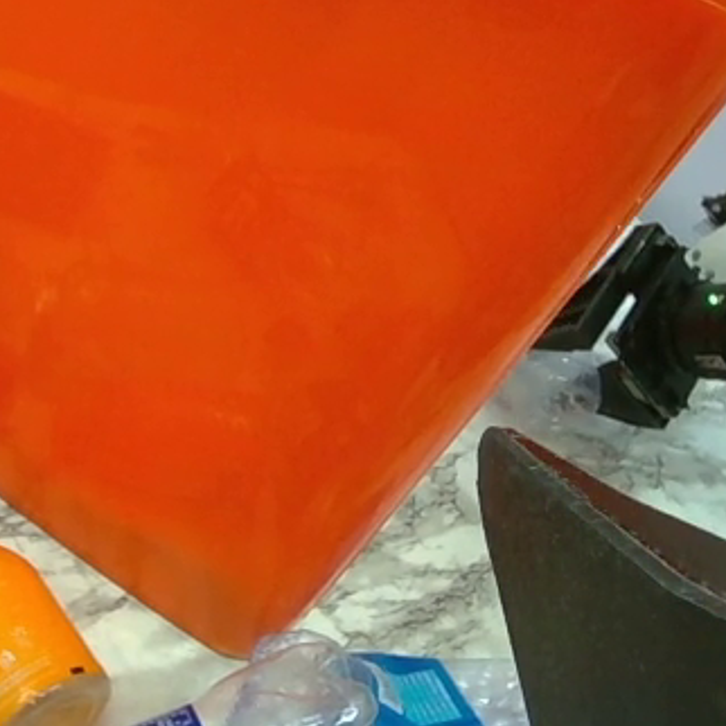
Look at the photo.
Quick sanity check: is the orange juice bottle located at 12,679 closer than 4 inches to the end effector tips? No.
